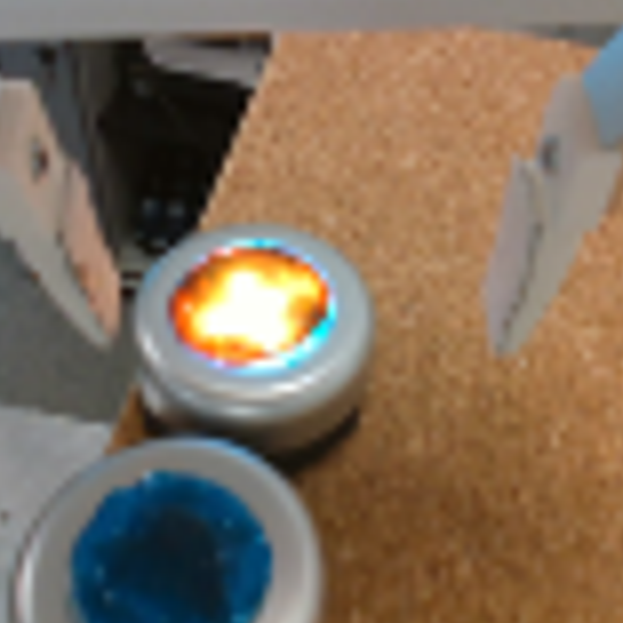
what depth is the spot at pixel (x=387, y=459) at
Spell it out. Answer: Twenty-five centimetres.
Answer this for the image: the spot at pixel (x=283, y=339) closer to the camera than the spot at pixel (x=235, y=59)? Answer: Yes.
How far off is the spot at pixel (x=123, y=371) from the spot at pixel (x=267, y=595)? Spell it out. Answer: One hundred seventy-six centimetres.
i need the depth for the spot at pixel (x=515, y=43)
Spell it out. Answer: Thirty-eight centimetres.
